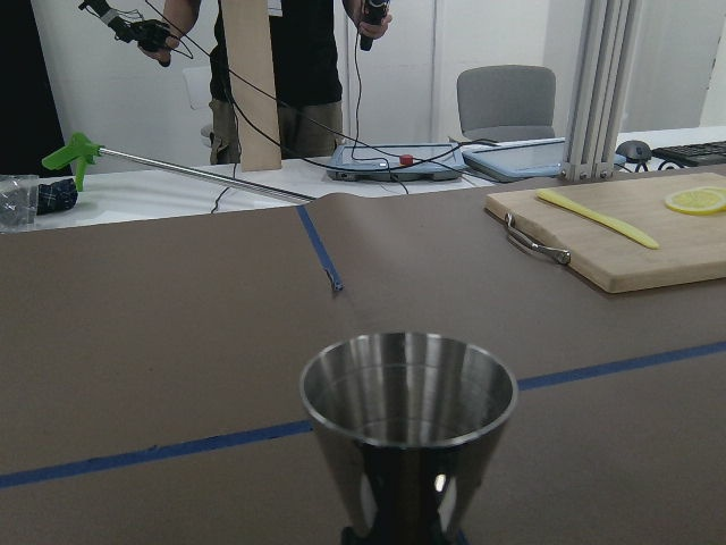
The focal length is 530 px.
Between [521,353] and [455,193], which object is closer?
[521,353]

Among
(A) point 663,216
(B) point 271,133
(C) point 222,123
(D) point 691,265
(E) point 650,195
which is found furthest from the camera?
(C) point 222,123

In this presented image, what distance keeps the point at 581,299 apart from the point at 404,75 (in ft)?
7.53

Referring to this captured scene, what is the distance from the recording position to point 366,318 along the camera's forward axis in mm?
412

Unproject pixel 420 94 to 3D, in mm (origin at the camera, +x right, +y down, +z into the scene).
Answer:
(275, -877, 2563)

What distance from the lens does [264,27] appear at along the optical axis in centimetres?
111.8

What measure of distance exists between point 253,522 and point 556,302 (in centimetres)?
29.0

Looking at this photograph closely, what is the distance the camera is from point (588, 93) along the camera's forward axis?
65.7 centimetres

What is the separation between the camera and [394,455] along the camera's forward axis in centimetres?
16.5

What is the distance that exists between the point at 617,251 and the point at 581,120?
0.899 feet

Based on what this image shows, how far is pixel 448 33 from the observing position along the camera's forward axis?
2.47m

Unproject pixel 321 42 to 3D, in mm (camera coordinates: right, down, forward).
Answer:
(-118, -653, 1480)

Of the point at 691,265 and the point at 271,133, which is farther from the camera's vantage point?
the point at 271,133

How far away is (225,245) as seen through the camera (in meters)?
0.55

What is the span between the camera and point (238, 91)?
1.14 metres

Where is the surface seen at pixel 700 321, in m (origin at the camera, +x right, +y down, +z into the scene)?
(0.253, 0.035, 0.395)

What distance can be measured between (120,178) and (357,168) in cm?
54.2

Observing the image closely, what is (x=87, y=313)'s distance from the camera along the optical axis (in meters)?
0.43

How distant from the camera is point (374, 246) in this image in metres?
0.54

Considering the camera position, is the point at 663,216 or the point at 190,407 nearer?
the point at 190,407

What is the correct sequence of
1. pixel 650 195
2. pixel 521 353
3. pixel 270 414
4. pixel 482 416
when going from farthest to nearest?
pixel 650 195 → pixel 521 353 → pixel 270 414 → pixel 482 416

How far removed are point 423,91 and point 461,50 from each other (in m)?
0.25

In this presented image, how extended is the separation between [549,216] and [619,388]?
266 mm
